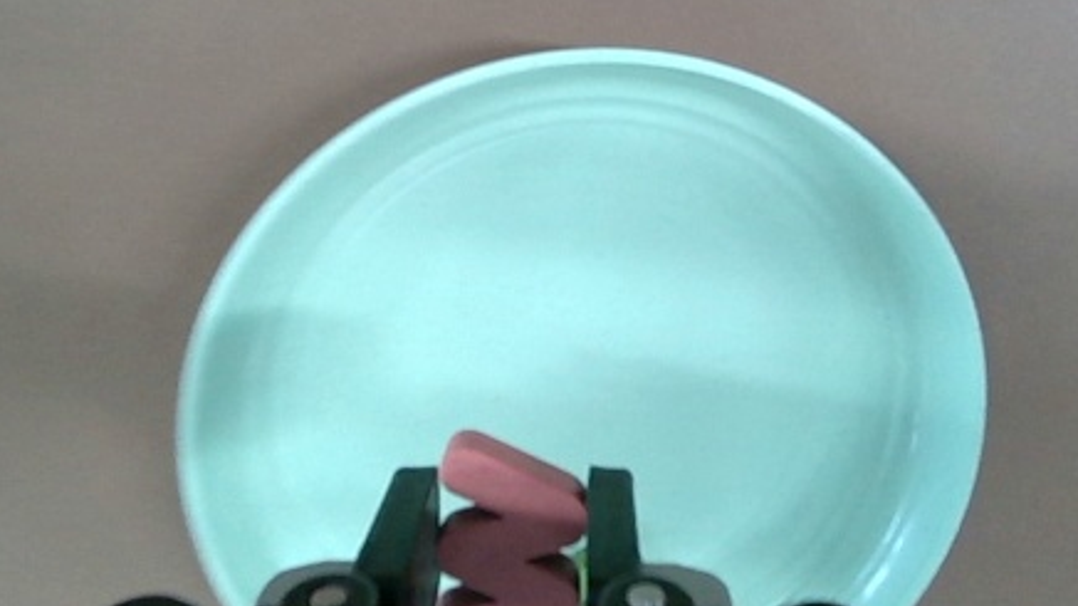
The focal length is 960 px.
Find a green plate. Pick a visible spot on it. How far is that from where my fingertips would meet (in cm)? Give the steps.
Where the fingertips would meet: at (516, 528), depth ≈ 16.4 cm
Green plate: at (592, 256), depth ≈ 24.2 cm
Ahead = object depth - fingertip depth = 24.2 - 16.4 = 7.8 cm
Right of the fingertips ≈ 1.4 cm
Down from the fingertips ≈ -4.0 cm
Straight-line distance = √(ahead² + right² + down²) = √(7.8² + 1.4² + (-4.0)²) = 8.9 cm
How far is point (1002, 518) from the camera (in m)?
0.28
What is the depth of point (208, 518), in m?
0.23
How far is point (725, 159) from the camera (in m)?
0.24
